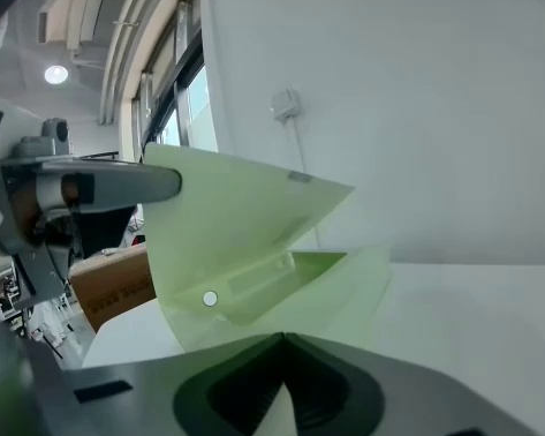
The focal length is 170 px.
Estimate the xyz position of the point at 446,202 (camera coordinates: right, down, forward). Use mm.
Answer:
(387, -52, 287)

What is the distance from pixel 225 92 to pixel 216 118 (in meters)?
0.121

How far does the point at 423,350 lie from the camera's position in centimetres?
10.0

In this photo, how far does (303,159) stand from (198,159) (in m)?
0.434

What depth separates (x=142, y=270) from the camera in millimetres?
730

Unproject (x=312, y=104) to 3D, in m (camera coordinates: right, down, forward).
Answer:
(0.113, -0.341, 0.476)

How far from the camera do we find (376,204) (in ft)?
1.318

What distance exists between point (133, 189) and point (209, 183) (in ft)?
0.222

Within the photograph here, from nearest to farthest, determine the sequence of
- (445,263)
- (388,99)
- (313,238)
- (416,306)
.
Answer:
(416,306) → (445,263) → (388,99) → (313,238)

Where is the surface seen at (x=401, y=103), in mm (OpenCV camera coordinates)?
(295, -287, 323)

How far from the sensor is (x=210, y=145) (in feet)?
4.717

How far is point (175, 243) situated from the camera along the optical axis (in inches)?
6.37

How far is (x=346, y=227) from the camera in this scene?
463 mm

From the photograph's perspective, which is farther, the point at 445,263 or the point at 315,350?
the point at 445,263

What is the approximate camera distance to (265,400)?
65 millimetres

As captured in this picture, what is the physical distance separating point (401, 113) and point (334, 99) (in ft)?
0.595

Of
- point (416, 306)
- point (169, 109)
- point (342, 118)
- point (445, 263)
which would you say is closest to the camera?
point (416, 306)

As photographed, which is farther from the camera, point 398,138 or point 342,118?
point 342,118

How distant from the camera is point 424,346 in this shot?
103 millimetres

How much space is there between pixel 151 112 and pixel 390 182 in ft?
10.146

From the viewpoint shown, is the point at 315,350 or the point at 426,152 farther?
the point at 426,152

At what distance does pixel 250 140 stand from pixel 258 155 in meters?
0.075

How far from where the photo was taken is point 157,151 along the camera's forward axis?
121mm
